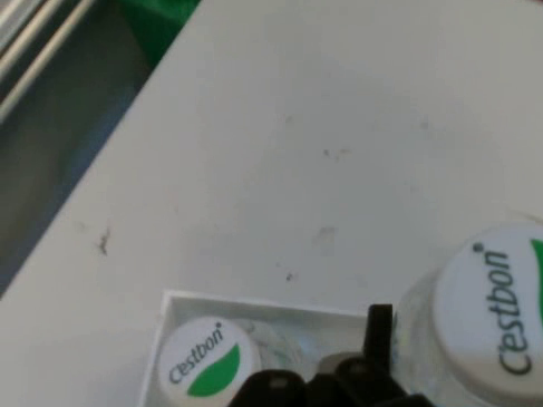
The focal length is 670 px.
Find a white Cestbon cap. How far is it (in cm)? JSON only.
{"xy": [209, 355], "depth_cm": 21.8}
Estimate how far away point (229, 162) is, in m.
0.460
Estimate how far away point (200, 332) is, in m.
0.221
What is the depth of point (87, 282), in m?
0.429
